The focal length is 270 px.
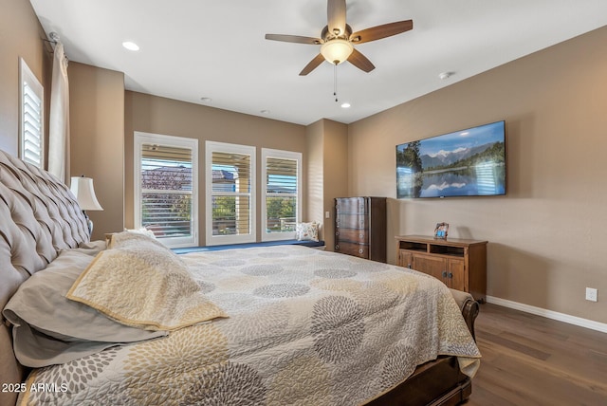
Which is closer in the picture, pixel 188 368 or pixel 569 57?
pixel 188 368

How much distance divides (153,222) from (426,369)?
12.7 feet

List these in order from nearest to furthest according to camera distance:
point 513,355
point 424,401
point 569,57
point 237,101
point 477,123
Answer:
point 424,401, point 513,355, point 569,57, point 477,123, point 237,101

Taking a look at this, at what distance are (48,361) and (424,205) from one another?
413 cm

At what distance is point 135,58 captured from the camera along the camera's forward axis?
9.69 feet

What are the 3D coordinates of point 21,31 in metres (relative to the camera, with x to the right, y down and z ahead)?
(-2.19, -1.33, 2.07)

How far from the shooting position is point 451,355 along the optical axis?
144cm

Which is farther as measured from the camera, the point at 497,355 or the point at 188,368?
the point at 497,355

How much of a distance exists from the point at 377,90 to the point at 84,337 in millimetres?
3979

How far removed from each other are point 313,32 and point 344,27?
0.61 m

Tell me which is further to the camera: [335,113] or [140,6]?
[335,113]

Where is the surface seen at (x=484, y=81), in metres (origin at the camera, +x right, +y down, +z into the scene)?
(2.25, -1.52, 3.32)

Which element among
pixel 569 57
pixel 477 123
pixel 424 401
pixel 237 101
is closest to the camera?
pixel 424 401

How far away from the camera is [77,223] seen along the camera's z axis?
5.42 ft

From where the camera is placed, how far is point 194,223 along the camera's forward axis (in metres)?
4.20

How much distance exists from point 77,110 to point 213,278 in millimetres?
2960

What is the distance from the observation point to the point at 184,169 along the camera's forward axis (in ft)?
13.7

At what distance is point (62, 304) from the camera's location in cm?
78

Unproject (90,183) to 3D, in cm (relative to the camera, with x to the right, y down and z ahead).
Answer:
(-206, -19, 258)

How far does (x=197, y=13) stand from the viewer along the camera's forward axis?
2277 millimetres

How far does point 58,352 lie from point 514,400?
7.51ft

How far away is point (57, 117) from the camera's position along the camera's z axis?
8.34ft

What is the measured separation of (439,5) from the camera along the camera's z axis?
2.19 metres
